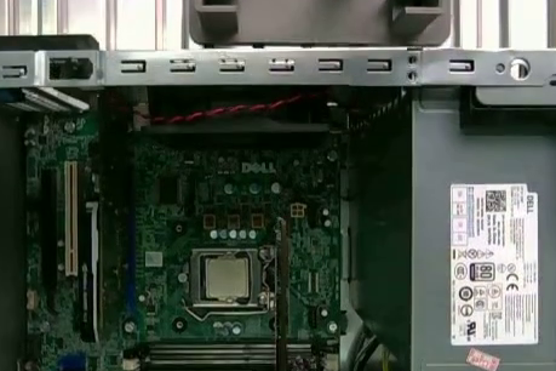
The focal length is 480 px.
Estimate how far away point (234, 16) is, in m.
0.348
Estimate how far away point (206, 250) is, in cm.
36.5
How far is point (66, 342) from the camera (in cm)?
37.0
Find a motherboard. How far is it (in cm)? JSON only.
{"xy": [167, 245], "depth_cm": 37.0}
